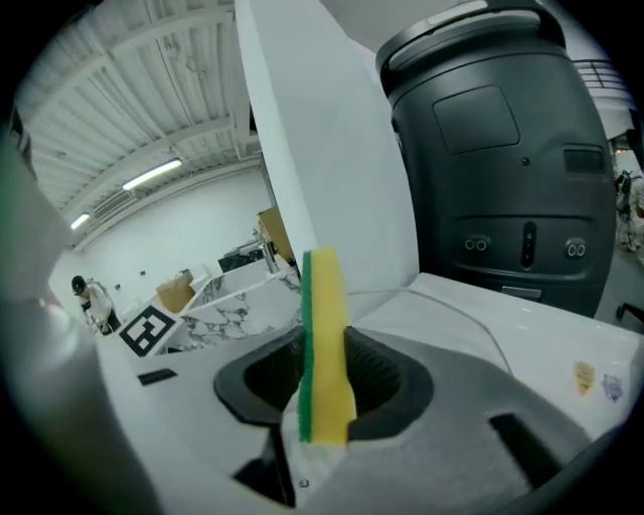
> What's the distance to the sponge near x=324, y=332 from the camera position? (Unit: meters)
0.103m
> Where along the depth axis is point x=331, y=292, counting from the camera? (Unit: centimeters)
11.7cm
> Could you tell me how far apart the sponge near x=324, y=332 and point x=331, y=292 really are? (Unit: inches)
1.2in
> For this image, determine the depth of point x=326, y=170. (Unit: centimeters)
20.8cm
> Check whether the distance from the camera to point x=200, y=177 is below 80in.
no
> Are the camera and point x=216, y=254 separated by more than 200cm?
yes
